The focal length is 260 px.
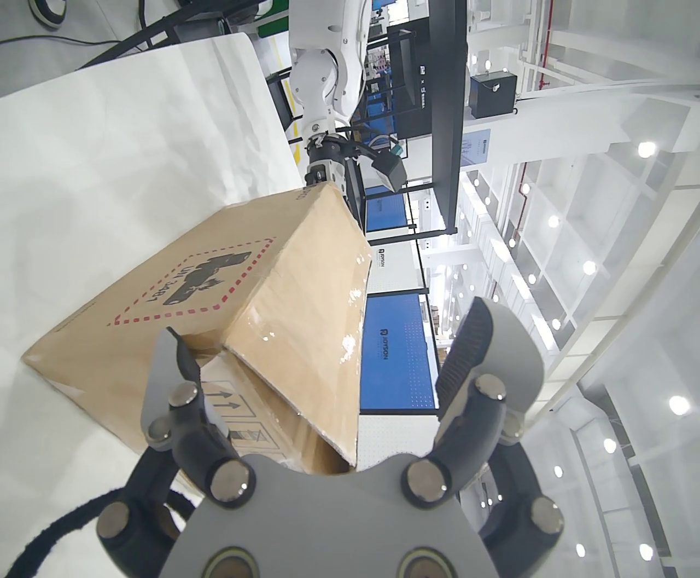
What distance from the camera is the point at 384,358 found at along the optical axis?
2761 millimetres

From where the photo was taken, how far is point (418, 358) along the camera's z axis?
2.66 meters

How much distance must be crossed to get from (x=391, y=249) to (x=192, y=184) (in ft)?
11.26

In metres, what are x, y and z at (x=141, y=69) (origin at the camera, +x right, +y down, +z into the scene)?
(-0.207, -0.246, 0.264)

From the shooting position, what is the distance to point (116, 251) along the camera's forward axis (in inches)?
9.33

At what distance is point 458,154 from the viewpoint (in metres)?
0.76

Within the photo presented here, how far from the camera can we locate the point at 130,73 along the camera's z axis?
0.25 metres

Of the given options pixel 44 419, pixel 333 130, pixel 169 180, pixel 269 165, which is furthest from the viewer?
pixel 269 165

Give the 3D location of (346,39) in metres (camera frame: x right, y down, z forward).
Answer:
(0.019, -0.363, 0.346)

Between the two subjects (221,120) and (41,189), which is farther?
(221,120)

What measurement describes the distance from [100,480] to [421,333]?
2852 millimetres

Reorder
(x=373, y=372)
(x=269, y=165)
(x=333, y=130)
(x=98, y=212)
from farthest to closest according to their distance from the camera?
(x=373, y=372), (x=269, y=165), (x=333, y=130), (x=98, y=212)

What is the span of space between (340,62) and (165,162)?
284 mm

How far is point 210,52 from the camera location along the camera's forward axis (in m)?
0.37

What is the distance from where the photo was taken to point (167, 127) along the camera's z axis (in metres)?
0.30

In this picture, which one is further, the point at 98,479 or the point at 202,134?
the point at 202,134

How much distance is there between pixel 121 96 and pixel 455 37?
0.70 metres

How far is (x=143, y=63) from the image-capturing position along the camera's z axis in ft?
0.87

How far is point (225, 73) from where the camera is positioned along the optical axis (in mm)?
409

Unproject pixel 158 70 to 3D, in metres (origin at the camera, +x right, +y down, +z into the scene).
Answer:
(-0.203, -0.262, 0.285)

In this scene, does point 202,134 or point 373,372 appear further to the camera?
point 373,372

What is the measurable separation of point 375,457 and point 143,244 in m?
2.50

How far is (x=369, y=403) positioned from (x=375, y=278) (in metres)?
1.50
